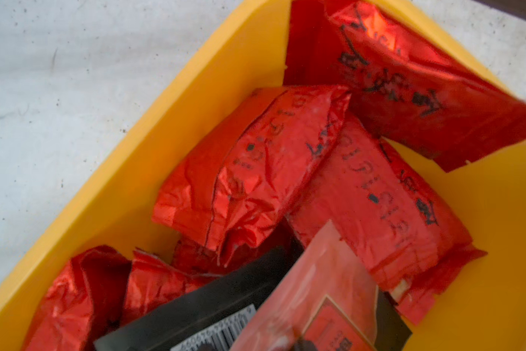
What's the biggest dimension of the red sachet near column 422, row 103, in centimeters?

10.3

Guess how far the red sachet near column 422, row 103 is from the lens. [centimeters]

10.7

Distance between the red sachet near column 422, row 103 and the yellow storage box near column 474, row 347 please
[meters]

0.098

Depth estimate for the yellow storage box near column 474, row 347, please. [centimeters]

10.4

